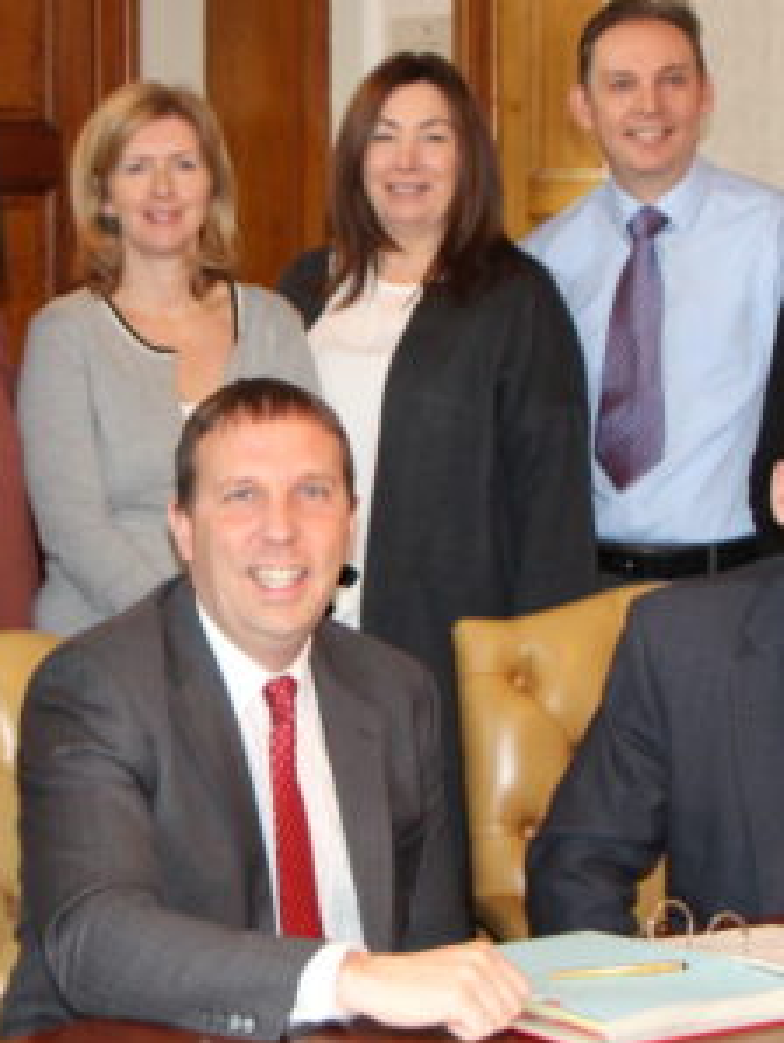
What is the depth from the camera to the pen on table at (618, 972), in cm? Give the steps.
Opposite edges: (550, 975), (686, 967)
Real size across the line of sight ~ 12.1 cm
Apparent size = sqrt((686 - 550)**2 + (975 - 967)**2) = 136 px
Focal length ~ 2650 px
Depth = focal length * real size / apparent size = 2650 * 12.1 / 136 = 235.8 cm
